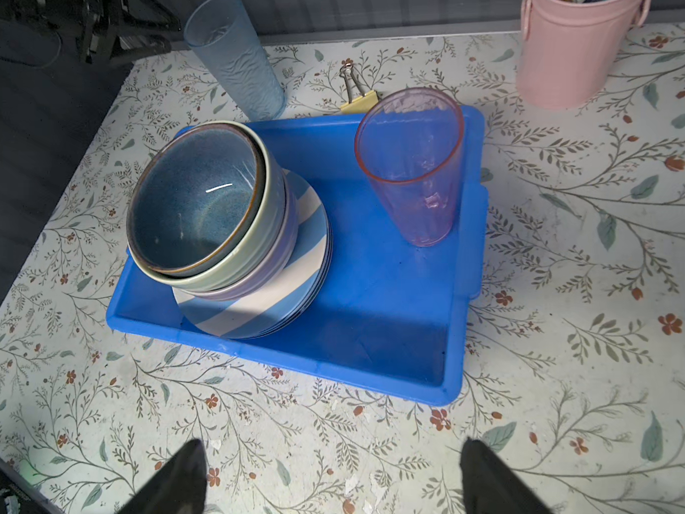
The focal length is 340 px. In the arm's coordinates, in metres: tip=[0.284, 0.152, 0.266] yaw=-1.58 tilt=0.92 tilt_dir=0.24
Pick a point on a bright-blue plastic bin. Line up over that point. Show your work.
Bright-blue plastic bin: at (377, 335)
Spot straight below the gripper: (415, 433)
Error right in the picture ≈ -0.031 m
Error up in the picture ≈ 0.088 m
Picture right, in the arm's axes = (cos(yaw), sin(yaw)) = (cos(-1.58), sin(-1.58)) = (-0.009, -1.000)
Picture up, in the arm's axes = (-sin(yaw), cos(yaw)) = (1.000, -0.009)
Move = error right * picture right + error up * picture up = -0.031 * (-0.009, -1.000) + 0.088 * (1.000, -0.009) = (0.088, 0.030) m
New position = tip + move = (0.284, 0.152) + (0.088, 0.030) = (0.372, 0.182) m
Length of the move = sqrt(0.088^2 + 0.030^2) = 0.093 m
Lined up before the move (within 0.02 m)? 0.093 >= 0.02, so no
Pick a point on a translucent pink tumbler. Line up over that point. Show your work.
Translucent pink tumbler: at (424, 198)
Spot straight below the gripper: (415, 433)
Error right in the picture ≈ 0.034 m
Error up in the picture ≈ 0.162 m
Picture right, in the arm's axes = (cos(yaw), sin(yaw)) = (cos(-1.58), sin(-1.58)) = (-0.009, -1.000)
Picture up, in the arm's axes = (-sin(yaw), cos(yaw)) = (1.000, -0.009)
Move = error right * picture right + error up * picture up = 0.034 * (-0.009, -1.000) + 0.162 * (1.000, -0.009) = (0.162, -0.035) m
New position = tip + move = (0.284, 0.152) + (0.162, -0.035) = (0.446, 0.117) m
Length of the move = sqrt(0.162^2 + (-0.035)^2) = 0.166 m
Lined up before the move (within 0.02 m)? 0.166 >= 0.02, so no
